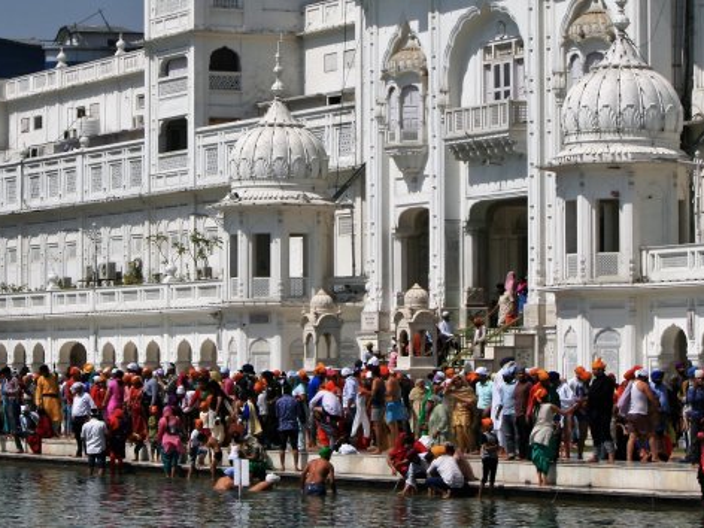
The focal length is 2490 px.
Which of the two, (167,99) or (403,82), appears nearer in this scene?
(403,82)

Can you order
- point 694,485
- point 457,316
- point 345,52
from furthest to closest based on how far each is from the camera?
point 345,52 → point 457,316 → point 694,485

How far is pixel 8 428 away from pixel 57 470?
169 inches

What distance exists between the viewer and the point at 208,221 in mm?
78491

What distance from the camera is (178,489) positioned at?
4748 centimetres

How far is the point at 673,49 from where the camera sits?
5905 cm

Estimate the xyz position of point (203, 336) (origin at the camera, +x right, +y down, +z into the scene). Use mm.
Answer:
(-4273, 2083, 71738)

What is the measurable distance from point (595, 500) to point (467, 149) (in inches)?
881

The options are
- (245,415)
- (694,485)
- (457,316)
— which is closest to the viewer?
(694,485)

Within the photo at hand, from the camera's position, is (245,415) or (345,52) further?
(345,52)

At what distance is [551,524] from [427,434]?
6774 mm

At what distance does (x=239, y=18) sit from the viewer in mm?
78168

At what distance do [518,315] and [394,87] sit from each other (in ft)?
28.8

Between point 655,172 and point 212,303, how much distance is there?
1808 centimetres

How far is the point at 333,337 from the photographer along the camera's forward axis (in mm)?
64884

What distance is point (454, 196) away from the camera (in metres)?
64.9

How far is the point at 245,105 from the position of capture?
78979 millimetres

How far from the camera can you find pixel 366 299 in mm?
67062

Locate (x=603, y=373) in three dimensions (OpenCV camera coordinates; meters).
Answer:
(4.45, 1.94, 44.02)

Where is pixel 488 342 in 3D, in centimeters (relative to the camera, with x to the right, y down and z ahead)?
(324, 186, 5906)

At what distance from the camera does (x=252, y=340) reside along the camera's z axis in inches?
2661

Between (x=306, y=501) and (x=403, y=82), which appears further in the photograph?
(x=403, y=82)

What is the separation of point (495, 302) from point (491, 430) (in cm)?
1928
